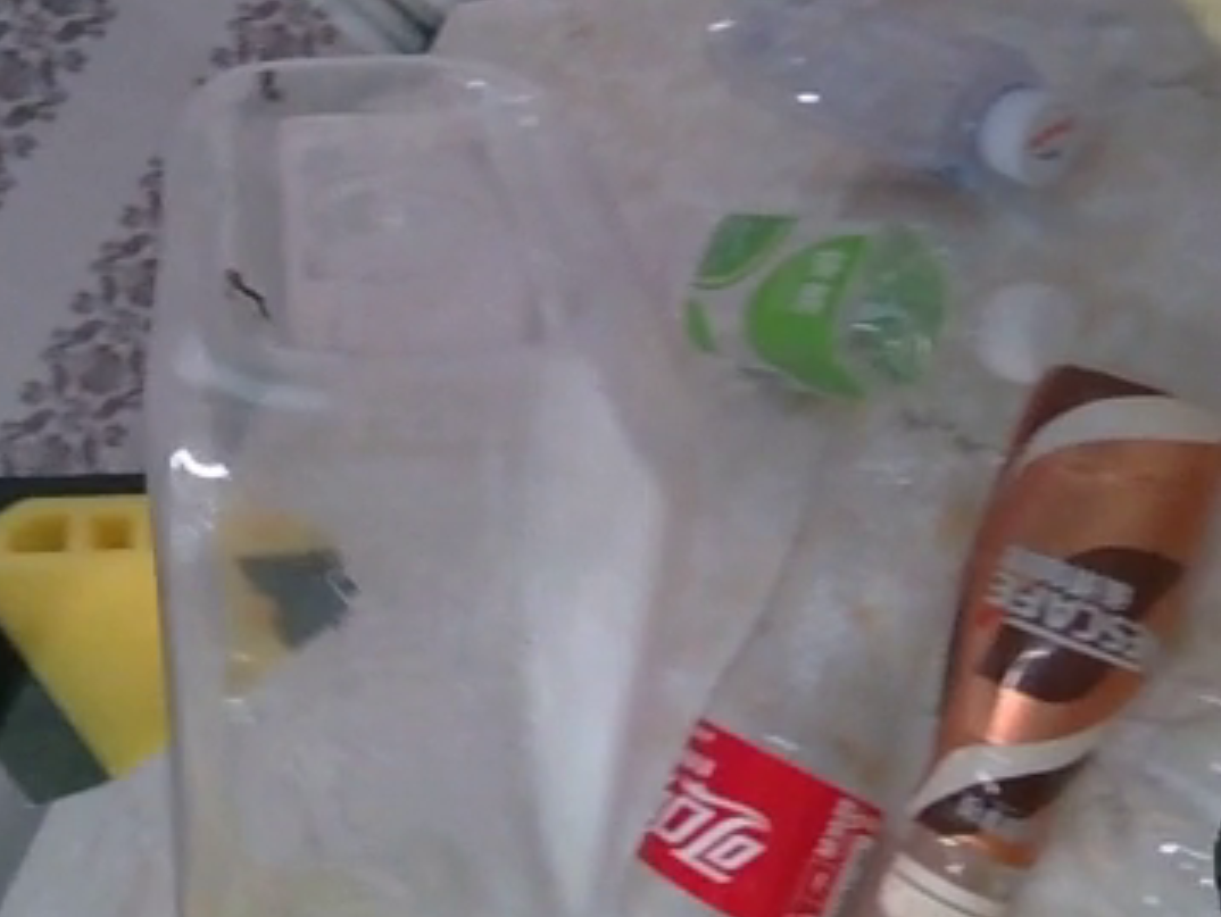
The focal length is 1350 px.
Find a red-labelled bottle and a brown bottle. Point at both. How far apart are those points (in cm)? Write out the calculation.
Red-labelled bottle: at (755, 840), depth ~ 37.7 cm
Brown bottle: at (1062, 635), depth ~ 35.4 cm
Gap in the image plane ~ 10.0 cm
Depth gap = 37.7 - 35.4 = 2.3 cm
Straight-line distance = sqrt(gap in the image plane**2 + depth gap**2) = sqrt(10.0**2 + 2.3**2) = 10.3 cm
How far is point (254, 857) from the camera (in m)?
0.17
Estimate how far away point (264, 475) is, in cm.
14.6
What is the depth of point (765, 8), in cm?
57.7
